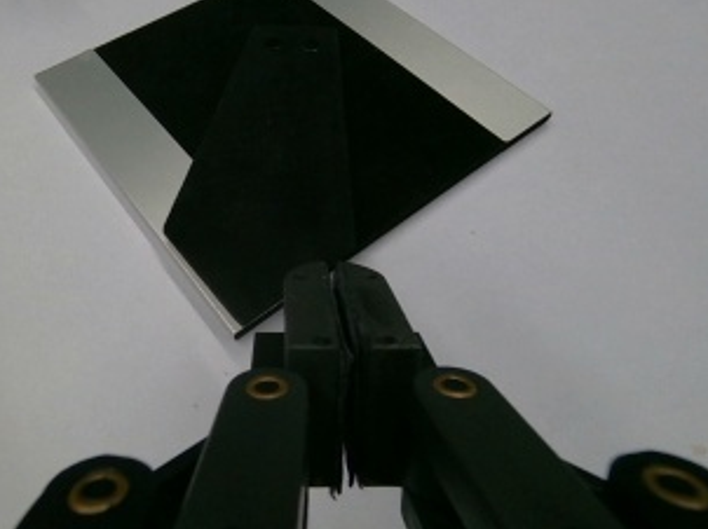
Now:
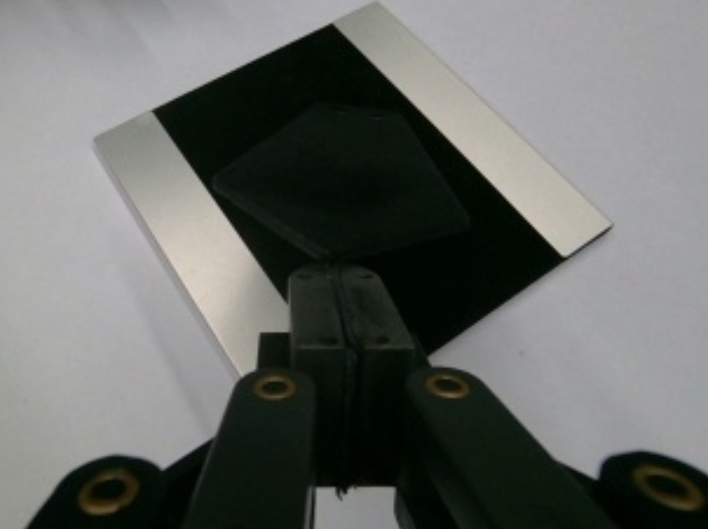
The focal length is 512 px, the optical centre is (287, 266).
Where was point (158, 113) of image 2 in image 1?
[100, 51]
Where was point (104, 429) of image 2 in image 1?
[44, 333]
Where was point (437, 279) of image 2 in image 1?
[381, 169]
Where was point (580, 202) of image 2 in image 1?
[518, 97]
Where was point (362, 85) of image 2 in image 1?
[299, 15]
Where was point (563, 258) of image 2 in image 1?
[506, 144]
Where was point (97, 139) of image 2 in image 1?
[38, 76]
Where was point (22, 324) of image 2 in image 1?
out of view
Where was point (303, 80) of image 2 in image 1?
[242, 15]
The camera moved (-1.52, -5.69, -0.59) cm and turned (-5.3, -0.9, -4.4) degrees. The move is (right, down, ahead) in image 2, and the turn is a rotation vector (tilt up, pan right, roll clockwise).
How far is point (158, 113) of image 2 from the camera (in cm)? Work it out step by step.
In image 1: (100, 51)
Lens distortion: small
Corrected for the turn = (100, 51) rotated by (5.3, 0.9, 4.4) degrees = (120, -20)
Parallax in y = -20 - 113 = -133 px
Pixels from centre = -20 - 266 = -286 px
Depth = (focal length * move down - pixels from centre * move ahead) / parallax = (512 * (-5.69) - (-286) * (-0.59)) / (-133) = (-2913.28 - 168.74) / (-133) = -3082.02 / (-133) = 23.2 cm
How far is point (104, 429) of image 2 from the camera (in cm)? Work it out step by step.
In image 1: (44, 333)
Lens distortion: small
Corrected for the turn = (44, 333) rotated by (5.3, 0.9, 4.4) degrees = (53, 267)
Parallax in y = 267 - 429 = -162 px
Pixels from centre = 267 - 266 = 1 px
Depth = (focal length * move down - pixels from centre * move ahead) / parallax = (512 * (-5.69) - 1 * (-0.59)) / (-162) = (-2913.28 - (-0.59)) / (-162) = -2912.69 / (-162) = 18.0 cm
